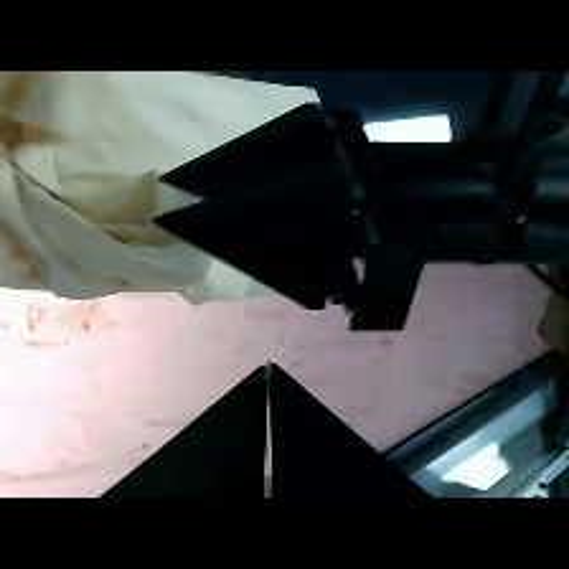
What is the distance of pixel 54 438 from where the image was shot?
0.407m

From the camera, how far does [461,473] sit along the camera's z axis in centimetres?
69.8

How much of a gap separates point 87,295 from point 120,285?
0.98 inches

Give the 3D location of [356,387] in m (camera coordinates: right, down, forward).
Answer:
(0.089, 0.090, 0.594)

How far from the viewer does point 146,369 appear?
17.63 inches

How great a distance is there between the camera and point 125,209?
0.396 m

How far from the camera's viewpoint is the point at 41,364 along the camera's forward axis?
0.402m

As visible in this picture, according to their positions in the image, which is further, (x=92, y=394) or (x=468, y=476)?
(x=468, y=476)

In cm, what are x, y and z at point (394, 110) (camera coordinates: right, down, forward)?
(13.1, -18.6, 61.6)

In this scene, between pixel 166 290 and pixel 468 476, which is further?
pixel 468 476

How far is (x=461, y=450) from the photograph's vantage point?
698 mm

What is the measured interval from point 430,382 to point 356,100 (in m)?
0.309

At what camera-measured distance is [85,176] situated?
405mm

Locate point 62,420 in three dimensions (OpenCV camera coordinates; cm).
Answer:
(-13.6, 8.5, 41.0)

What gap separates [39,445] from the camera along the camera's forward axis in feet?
1.312

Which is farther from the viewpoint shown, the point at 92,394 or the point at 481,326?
the point at 481,326

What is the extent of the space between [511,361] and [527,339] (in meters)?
0.045

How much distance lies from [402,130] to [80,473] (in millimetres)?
442

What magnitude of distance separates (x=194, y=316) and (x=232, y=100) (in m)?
0.177

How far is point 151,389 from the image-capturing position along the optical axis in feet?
1.478

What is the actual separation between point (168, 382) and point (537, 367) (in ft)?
1.833
